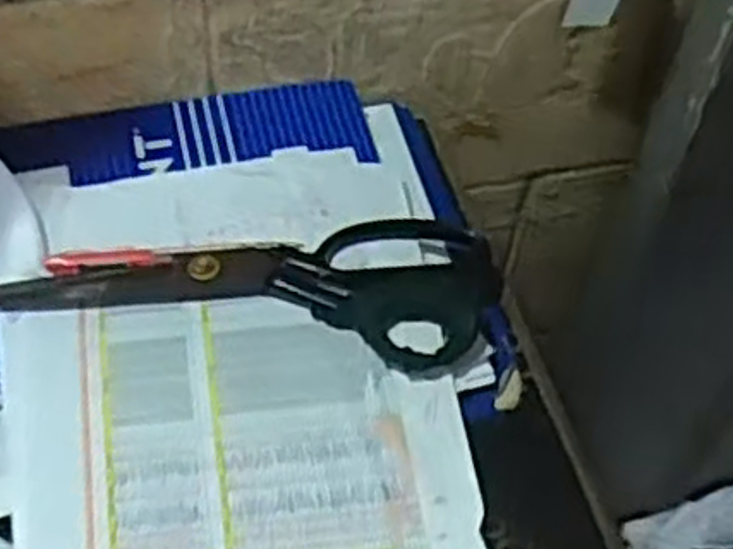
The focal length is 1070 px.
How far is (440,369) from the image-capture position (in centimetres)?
55.3

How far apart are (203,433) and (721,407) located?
0.746m

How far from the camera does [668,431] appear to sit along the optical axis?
1.130m

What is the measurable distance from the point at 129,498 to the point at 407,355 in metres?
0.157

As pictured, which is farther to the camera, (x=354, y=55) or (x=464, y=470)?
(x=354, y=55)

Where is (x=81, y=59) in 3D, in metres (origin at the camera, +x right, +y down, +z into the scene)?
(-0.165, -0.125, 0.605)

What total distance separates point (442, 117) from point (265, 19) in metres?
0.159

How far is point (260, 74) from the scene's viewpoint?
25.76 inches

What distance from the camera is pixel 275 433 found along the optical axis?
52.8cm

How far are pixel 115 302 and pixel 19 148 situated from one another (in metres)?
0.123

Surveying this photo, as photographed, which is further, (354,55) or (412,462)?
(354,55)

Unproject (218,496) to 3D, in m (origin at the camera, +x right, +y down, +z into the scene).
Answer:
(-0.071, 0.107, 0.509)

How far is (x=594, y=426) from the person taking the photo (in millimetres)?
1117

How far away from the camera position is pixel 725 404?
1.122 meters

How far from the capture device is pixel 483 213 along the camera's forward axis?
818mm

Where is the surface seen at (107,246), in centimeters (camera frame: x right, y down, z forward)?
(-14.3, -1.6, 57.7)

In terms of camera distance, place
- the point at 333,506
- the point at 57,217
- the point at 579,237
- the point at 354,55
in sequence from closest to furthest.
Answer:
1. the point at 333,506
2. the point at 57,217
3. the point at 354,55
4. the point at 579,237

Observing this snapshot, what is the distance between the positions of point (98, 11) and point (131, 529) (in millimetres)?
283

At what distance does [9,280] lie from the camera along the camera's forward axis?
0.559 metres

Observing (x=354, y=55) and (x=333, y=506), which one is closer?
(x=333, y=506)

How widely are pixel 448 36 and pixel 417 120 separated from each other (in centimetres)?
5.8

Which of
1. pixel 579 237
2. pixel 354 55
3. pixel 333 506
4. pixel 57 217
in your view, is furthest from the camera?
pixel 579 237

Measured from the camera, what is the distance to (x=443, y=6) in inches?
25.72
